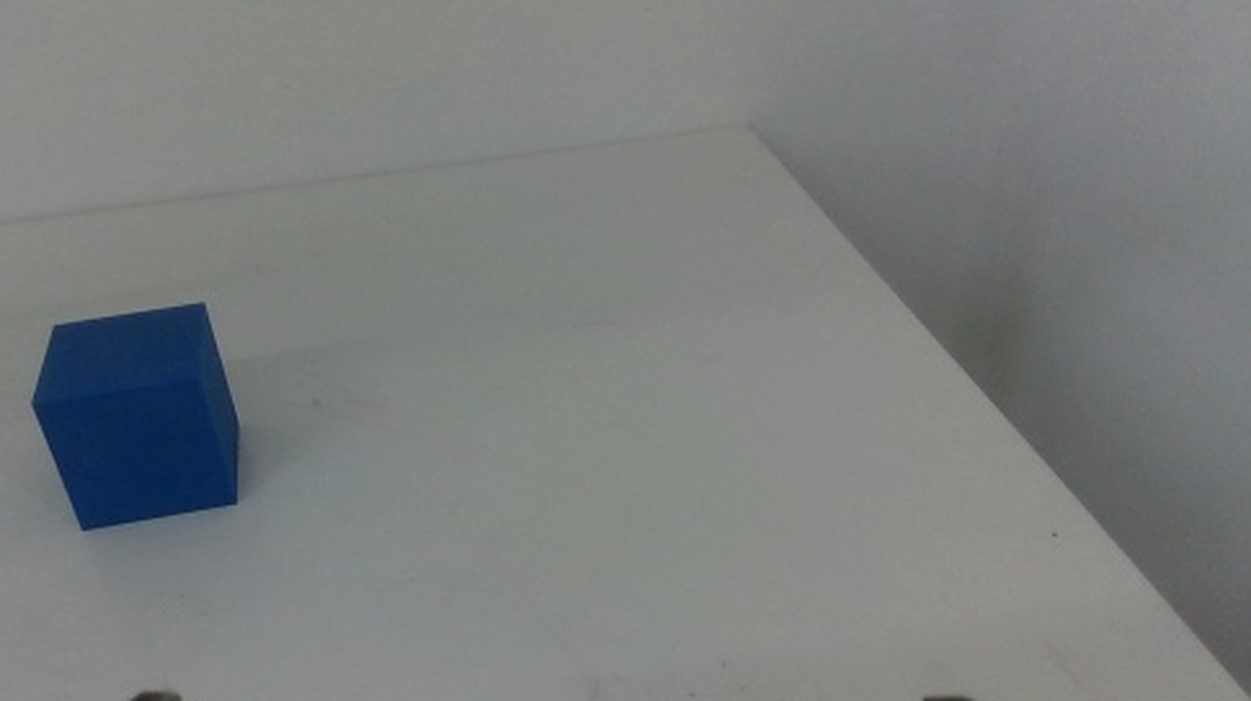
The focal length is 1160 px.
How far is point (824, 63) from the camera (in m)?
0.61
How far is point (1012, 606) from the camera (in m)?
0.32
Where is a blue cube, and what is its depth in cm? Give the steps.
Pixel: (137, 418)
Opposite edges: (118, 314), (153, 520)
Span in the image = √((153 - 118)² + (520 - 314)²) = 209 px
Real span ≈ 7.1 cm
Distance from the camera = focal length · real span / span in the image = 1160 · 7.1 / 209 = 39.4 cm
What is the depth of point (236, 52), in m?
0.58
